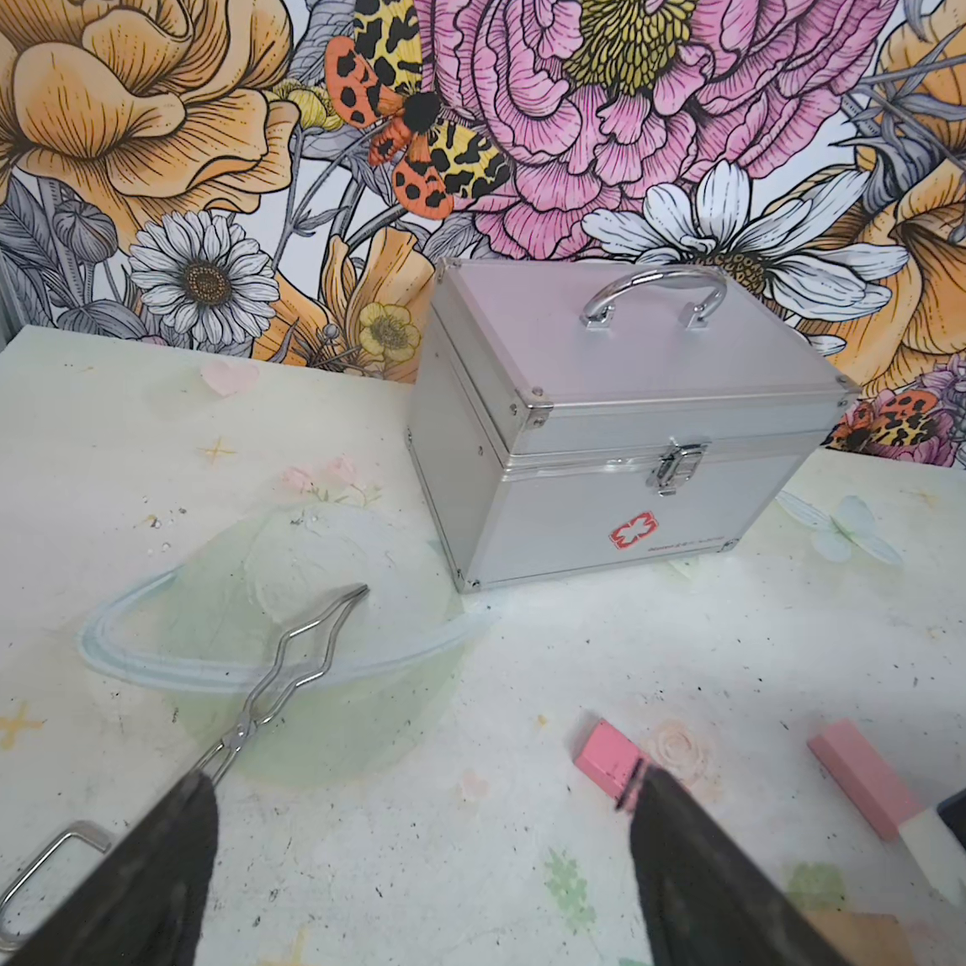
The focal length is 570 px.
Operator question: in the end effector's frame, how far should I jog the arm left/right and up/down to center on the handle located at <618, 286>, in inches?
right: 4.7 in, then up: 1.3 in
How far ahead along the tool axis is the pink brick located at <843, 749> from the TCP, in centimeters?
18.7 cm
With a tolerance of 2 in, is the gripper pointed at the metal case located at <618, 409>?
no
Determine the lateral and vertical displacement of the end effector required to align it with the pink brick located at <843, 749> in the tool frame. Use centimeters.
right: 26.8 cm, then down: 21.6 cm
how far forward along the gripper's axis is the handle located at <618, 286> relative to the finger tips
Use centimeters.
29.6 cm
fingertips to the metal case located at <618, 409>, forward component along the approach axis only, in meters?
0.237 m
